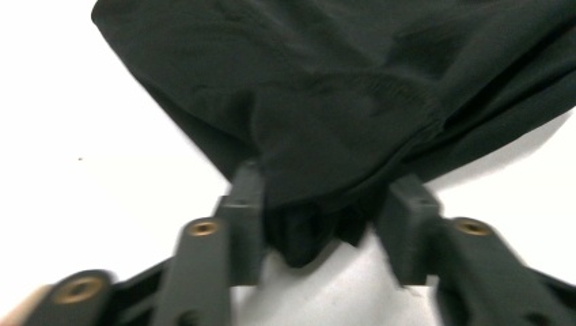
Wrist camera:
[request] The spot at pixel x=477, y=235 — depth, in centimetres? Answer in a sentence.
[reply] From the viewpoint of this photo, the spot at pixel x=477, y=235 is 6.3 centimetres away.
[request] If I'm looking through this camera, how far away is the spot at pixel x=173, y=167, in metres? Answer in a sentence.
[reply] The range from the camera to the spot at pixel x=173, y=167 is 0.121 metres.
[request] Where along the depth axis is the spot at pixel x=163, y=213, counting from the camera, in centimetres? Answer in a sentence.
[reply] Looking through the camera, the spot at pixel x=163, y=213 is about 11.1 centimetres away.
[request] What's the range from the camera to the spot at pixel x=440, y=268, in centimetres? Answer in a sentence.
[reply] Measured from the camera, the spot at pixel x=440, y=268 is 6.5 centimetres away.
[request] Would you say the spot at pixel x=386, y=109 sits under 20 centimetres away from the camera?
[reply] Yes.
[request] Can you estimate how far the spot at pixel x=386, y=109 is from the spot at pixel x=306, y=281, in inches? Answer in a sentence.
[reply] The spot at pixel x=306, y=281 and the spot at pixel x=386, y=109 are 2.5 inches apart.
